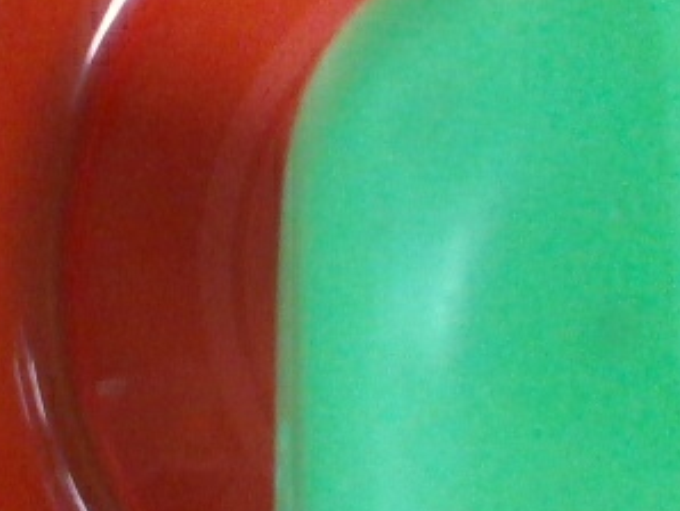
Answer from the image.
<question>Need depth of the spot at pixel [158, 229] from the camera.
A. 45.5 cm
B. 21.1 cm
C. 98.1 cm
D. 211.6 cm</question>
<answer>B.</answer>
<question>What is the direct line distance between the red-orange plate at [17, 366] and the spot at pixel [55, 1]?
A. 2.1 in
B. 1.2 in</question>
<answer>A.</answer>
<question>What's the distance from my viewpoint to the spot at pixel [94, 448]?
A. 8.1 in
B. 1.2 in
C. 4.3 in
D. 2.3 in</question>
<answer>A.</answer>
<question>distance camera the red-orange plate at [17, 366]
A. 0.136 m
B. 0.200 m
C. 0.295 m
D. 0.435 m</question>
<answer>B.</answer>
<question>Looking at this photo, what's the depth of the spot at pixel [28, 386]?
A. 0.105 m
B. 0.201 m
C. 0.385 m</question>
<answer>B.</answer>
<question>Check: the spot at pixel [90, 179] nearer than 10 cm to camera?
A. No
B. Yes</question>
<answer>A.</answer>
